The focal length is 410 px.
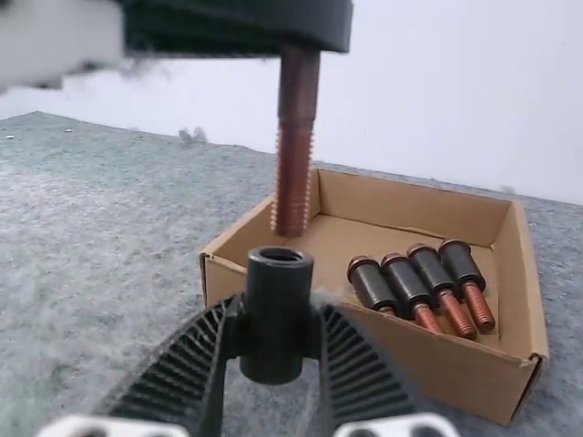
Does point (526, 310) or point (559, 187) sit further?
point (559, 187)

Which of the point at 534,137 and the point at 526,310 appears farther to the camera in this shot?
the point at 534,137

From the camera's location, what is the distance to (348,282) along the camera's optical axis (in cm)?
33.2

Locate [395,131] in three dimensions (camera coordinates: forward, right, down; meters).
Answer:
(0.544, 0.127, -0.116)

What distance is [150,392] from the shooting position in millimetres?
87

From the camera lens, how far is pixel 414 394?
0.283 feet

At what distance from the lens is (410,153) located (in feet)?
1.803

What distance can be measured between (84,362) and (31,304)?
0.078 m

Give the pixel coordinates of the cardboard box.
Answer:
[474,367]

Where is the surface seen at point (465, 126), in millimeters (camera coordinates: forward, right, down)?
(507, 204, -115)

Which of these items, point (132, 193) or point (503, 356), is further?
point (132, 193)

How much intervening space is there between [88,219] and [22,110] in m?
0.580

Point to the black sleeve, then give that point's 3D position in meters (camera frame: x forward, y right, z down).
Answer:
[276,278], at (0.118, -0.007, 0.017)

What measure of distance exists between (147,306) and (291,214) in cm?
21.4

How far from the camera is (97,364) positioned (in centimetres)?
23.6

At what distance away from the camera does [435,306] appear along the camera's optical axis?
290 mm

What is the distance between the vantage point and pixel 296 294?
120mm

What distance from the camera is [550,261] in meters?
0.374

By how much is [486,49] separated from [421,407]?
0.476m
